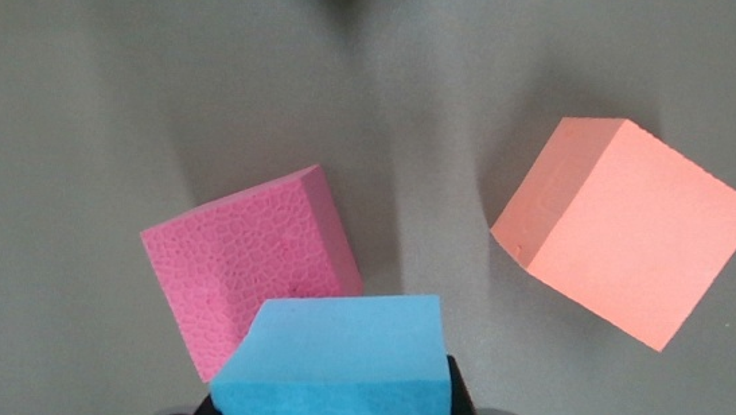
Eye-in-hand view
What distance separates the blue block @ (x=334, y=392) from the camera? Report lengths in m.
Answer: About 0.119 m
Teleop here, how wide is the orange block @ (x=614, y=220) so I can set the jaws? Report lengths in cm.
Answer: About 8.0 cm
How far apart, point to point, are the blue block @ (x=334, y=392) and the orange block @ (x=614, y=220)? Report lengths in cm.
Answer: About 11.5 cm
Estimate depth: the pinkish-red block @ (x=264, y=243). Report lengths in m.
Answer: About 0.180 m
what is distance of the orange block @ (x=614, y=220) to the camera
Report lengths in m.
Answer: About 0.179 m
